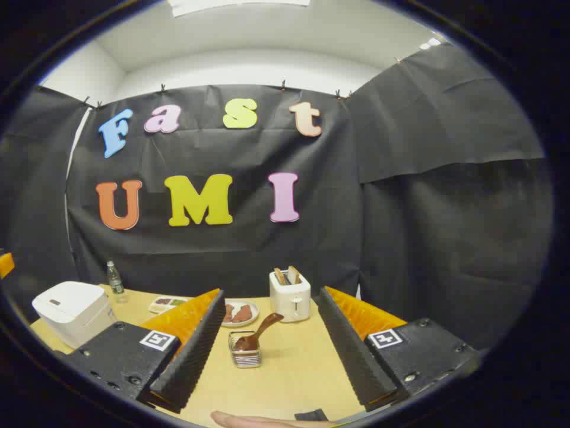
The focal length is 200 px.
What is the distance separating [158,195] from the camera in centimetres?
84.7

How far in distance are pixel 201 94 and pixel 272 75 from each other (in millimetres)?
597

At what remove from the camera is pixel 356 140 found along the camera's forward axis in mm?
1097

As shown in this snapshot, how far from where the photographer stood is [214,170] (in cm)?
94.8

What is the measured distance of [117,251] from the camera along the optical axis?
0.722m

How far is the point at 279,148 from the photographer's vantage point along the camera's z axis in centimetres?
102.8

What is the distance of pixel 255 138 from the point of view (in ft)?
3.315

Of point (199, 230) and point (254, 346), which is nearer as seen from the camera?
point (254, 346)

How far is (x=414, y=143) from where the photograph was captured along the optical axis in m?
0.683

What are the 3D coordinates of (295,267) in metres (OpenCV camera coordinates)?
(0.064, 0.345, 1.062)

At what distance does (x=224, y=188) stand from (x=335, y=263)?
79.7cm

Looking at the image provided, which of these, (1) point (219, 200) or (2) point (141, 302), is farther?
(1) point (219, 200)

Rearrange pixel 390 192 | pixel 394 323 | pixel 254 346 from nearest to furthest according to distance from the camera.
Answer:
pixel 394 323 < pixel 254 346 < pixel 390 192

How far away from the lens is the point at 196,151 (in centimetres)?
90.5

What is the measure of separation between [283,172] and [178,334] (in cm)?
104.0

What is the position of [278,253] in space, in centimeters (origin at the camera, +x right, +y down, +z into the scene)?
(-3.6, 25.0, 104.9)

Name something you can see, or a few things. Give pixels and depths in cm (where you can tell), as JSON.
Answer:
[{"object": "small tray", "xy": [167, 304], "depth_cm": 62.8}, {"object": "bottle", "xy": [113, 278], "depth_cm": 51.6}, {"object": "toaster", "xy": [290, 297], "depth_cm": 58.9}, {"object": "cooker", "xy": [74, 309]}, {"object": "wire chopstick holder", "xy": [244, 355]}]

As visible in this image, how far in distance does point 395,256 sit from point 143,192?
1361mm
